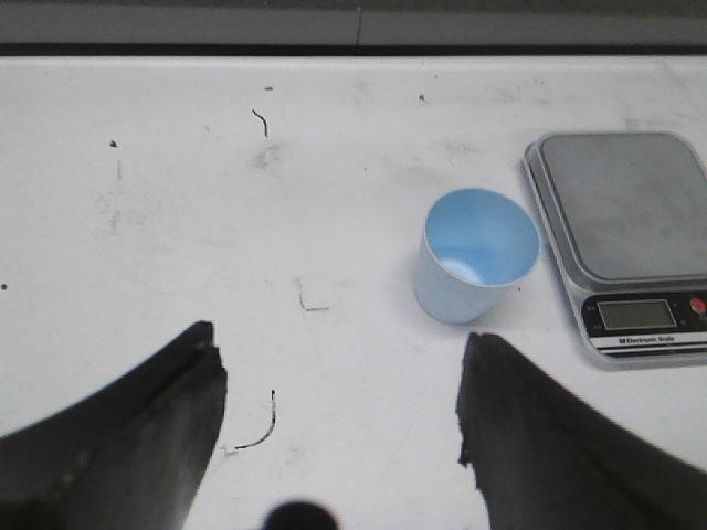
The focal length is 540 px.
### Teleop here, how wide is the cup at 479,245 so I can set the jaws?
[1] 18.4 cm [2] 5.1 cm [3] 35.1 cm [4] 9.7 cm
4

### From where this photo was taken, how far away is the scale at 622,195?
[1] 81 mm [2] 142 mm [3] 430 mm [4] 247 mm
3

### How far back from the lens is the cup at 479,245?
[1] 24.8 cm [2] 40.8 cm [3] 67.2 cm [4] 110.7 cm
2

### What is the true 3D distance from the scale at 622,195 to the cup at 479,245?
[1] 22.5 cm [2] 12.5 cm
2

